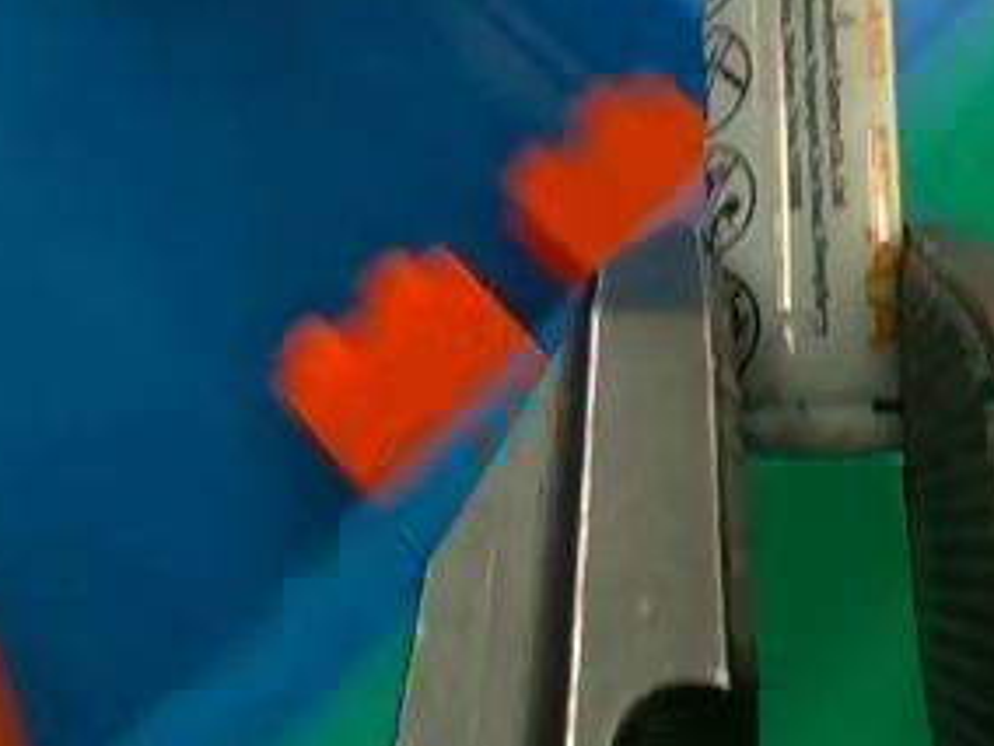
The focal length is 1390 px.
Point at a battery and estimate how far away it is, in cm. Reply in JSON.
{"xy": [803, 117], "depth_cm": 9.9}
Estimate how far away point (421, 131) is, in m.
0.214
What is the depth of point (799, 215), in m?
0.096
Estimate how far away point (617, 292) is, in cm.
8.3
